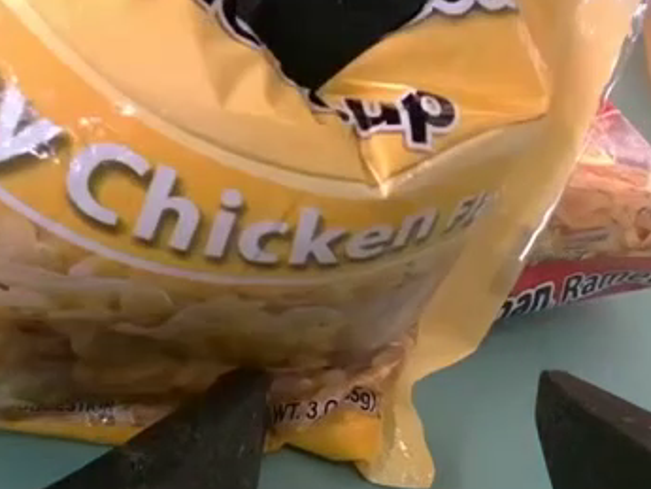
How far is the spot at pixel (572, 461) from where the picture was taken?
=> 8.8cm.
Distance of the spot at pixel (446, 87) from the lens?
=> 8.1cm.
Tell me how far into the scene the spot at pixel (151, 454) sits, measured from the camera.
=> 7.2cm.
Which is the more distant of the spot at pixel (350, 416) and the spot at pixel (578, 68)?
=> The spot at pixel (350, 416).
From this vantage point, how far off is the spot at pixel (334, 486)?
=> 10.4cm.
